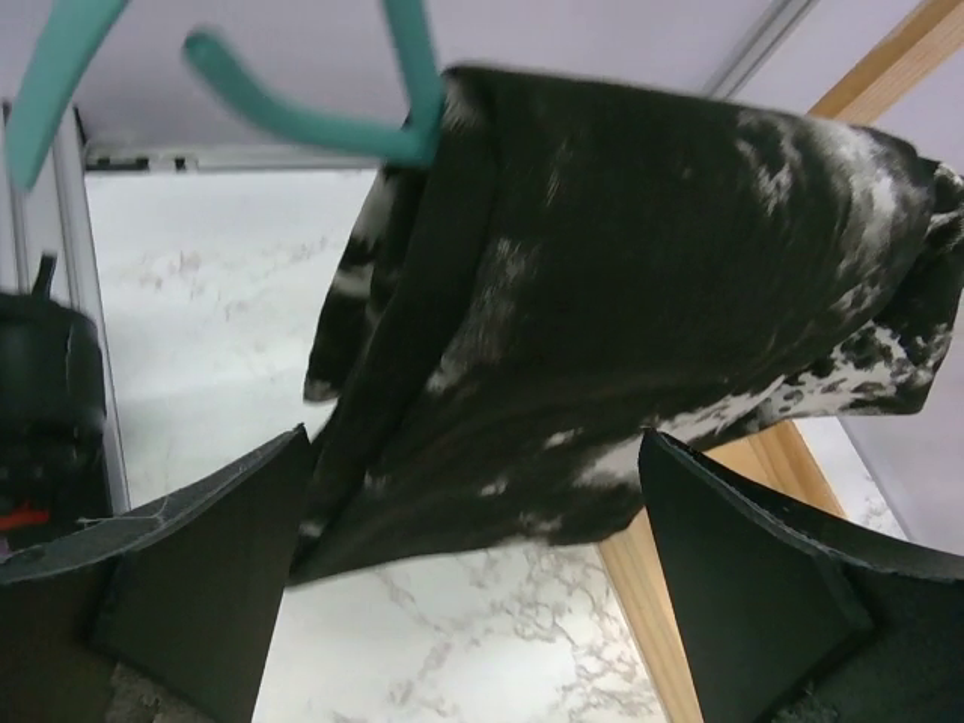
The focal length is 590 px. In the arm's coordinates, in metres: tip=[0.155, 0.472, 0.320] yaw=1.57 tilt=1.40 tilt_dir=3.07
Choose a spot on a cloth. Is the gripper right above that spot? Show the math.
Cloth: pixel (610, 262)
Where the gripper would land: (312, 604)
Error right in the picture ≈ 0.014 m
Error up in the picture ≈ 0.026 m
Picture right, in the arm's axes = (cos(yaw), sin(yaw)) = (cos(1.57), sin(1.57)) = (0.001, 1.000)
Picture up, in the arm's axes = (-sin(yaw), cos(yaw)) = (-1.000, 0.001)
Move = error right × picture right + error up × picture up = 0.014 × (0.001, 1.000) + 0.026 × (-1.000, 0.001) = (-0.026, 0.014) m
New position = tip + move = (0.155, 0.472) + (-0.026, 0.014) = (0.129, 0.486) m
Length of the move = √((-0.026)² + 0.014²) = 0.030 m
Lined up (within 0.02 m)? 0.030 ≥ 0.02, so no
